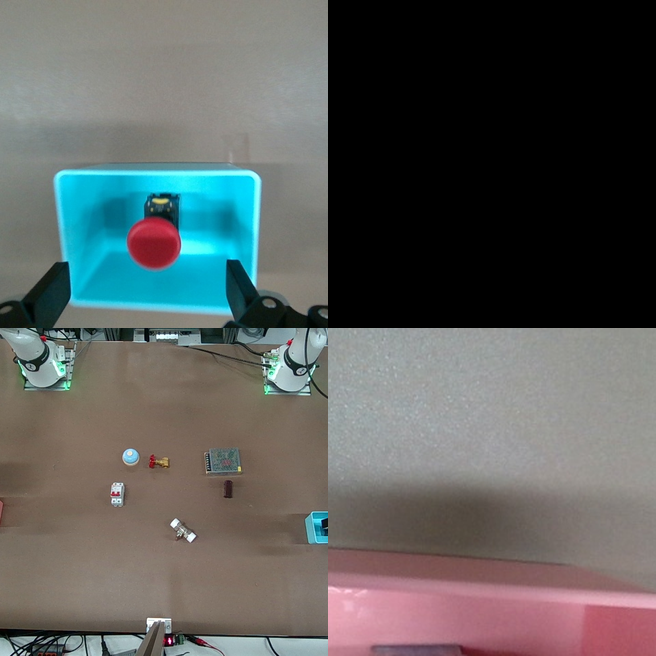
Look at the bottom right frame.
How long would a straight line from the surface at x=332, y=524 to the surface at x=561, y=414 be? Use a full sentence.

The surface at x=561, y=414 lies at a distance from the surface at x=332, y=524 of about 9.1 cm.

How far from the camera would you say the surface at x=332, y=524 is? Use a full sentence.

In camera coordinates, the surface at x=332, y=524 has a depth of 18.1 cm.

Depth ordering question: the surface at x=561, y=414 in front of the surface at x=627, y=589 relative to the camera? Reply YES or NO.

NO

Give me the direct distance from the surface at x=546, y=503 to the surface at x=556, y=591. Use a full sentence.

The Euclidean distance from the surface at x=546, y=503 to the surface at x=556, y=591 measures 6.7 cm.

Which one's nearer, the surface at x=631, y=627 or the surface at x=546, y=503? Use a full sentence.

Between the surface at x=631, y=627 and the surface at x=546, y=503, the one that comes first in depth is the surface at x=631, y=627.

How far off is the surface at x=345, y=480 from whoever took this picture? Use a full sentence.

Relative to the camera, the surface at x=345, y=480 sits at a depth of 18.0 cm.

